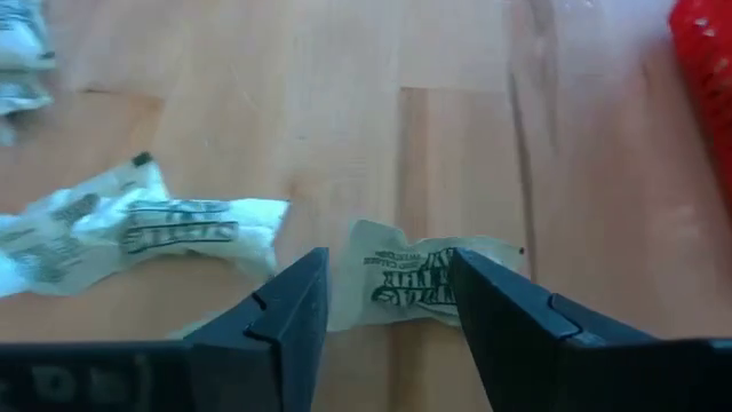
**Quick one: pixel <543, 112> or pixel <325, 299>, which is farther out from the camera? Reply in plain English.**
I'd go with pixel <543, 112>.

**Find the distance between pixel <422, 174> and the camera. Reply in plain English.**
The depth is 12.9cm.

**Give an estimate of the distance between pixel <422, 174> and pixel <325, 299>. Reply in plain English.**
Estimated: 5.7cm.

